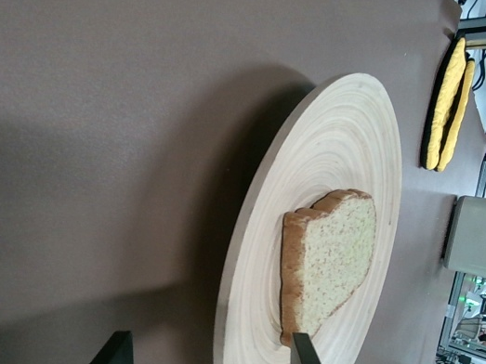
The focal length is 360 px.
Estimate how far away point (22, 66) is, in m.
0.130
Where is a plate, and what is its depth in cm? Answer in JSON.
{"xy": [336, 142], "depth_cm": 29.1}
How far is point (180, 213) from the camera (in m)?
0.207
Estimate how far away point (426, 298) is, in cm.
108.2
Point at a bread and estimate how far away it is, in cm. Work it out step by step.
Position in the image: (328, 239)
Edge pixels: (328, 193), (328, 317)
Apparent size = 317 - 193 = 124 px
True size ≈ 11.2 cm
Depth = focal length × true size / apparent size = 360 × 11.2 / 124 = 32.5 cm
